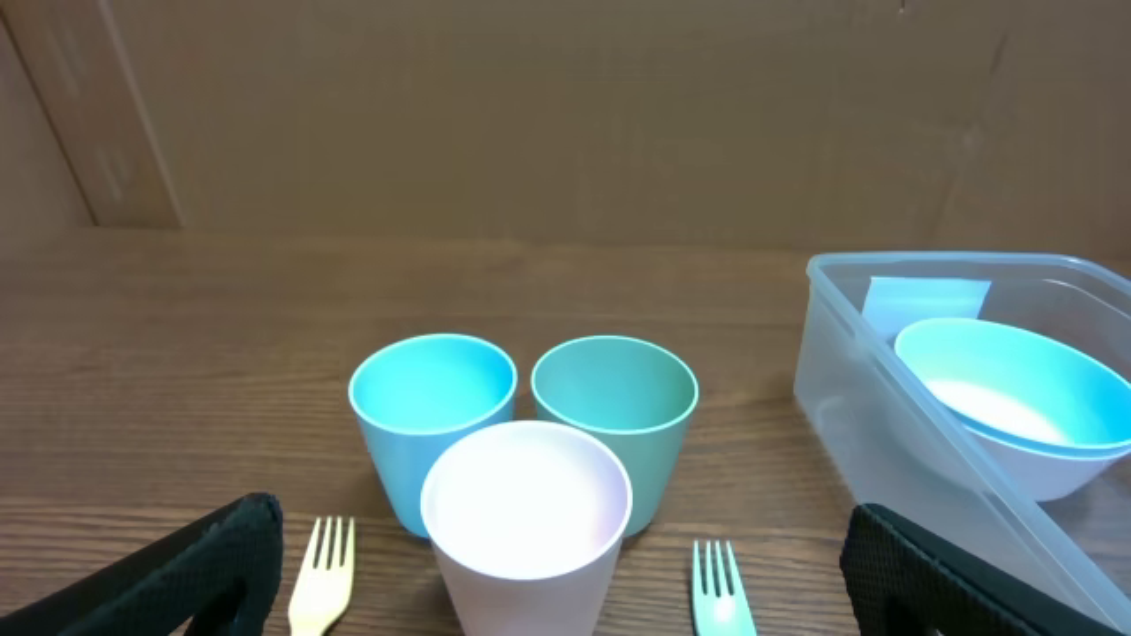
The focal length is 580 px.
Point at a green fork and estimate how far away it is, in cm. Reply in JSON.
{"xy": [720, 608], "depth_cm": 25.6}
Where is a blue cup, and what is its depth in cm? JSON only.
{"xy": [433, 386], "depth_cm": 30.1}
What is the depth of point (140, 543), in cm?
28.3
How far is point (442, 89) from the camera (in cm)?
53.5
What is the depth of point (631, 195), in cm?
58.8
